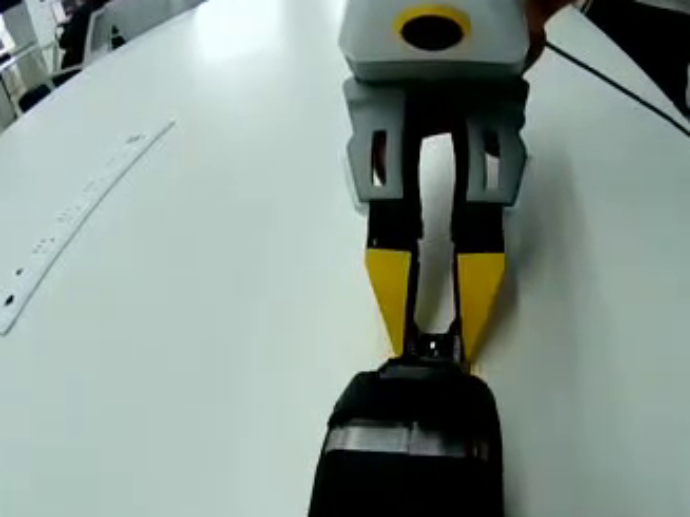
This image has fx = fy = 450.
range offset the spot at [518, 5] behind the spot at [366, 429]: 1.4 inches.
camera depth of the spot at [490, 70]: 6.9 inches.
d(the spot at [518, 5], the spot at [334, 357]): 6.8 inches.
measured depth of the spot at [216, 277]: 10.5 inches.
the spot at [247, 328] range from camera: 9.2 inches.
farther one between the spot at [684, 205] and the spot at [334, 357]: The spot at [684, 205].
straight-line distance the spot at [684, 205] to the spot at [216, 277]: 13.5 inches.
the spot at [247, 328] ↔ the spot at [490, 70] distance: 6.8 inches.
